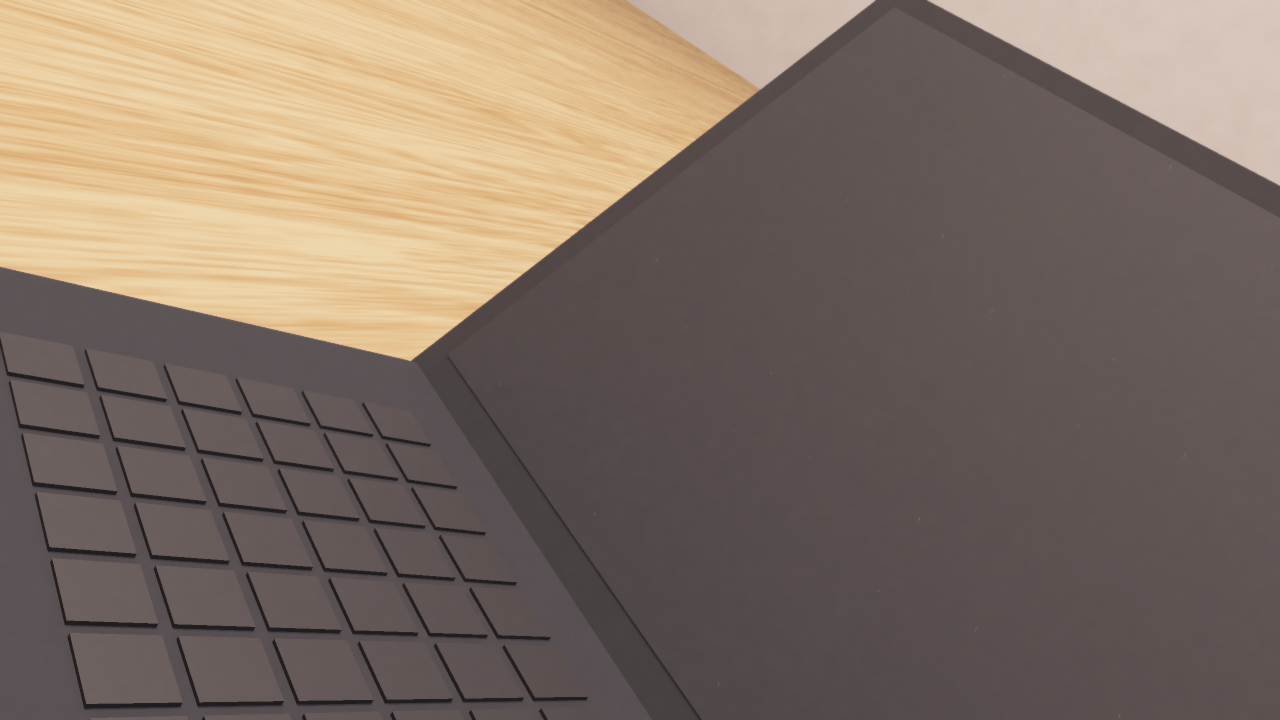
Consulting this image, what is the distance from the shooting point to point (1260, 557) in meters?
0.238

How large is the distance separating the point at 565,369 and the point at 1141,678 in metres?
0.176

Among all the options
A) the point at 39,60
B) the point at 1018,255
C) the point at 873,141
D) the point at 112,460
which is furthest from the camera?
the point at 39,60

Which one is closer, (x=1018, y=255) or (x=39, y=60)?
(x=1018, y=255)

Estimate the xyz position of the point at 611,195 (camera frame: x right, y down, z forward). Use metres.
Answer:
(-0.021, -0.119, 0.825)

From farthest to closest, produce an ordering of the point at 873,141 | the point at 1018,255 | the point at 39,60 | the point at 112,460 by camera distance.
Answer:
the point at 39,60
the point at 873,141
the point at 1018,255
the point at 112,460

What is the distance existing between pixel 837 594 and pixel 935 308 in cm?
8.3

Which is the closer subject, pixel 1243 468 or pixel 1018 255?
pixel 1243 468

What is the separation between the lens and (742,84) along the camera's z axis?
2.889 metres

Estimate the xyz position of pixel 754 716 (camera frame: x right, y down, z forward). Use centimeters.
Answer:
(2.6, 8.1, 25.9)

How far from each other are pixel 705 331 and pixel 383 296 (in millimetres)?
157

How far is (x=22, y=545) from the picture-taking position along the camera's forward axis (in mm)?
208

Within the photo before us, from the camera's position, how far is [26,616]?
0.195 m

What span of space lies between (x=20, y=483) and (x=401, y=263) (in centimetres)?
26.1

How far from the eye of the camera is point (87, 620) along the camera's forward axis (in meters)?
0.200

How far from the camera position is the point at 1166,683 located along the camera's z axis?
23.1cm

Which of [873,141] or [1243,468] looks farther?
[873,141]

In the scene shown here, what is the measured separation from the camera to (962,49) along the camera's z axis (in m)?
0.354

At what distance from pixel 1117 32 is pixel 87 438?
9.468 feet

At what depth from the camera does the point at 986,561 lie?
25.9cm

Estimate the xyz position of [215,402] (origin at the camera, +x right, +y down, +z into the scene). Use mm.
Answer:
(-105, 10, 282)

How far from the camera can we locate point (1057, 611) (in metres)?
0.247

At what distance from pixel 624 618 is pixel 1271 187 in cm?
19.5
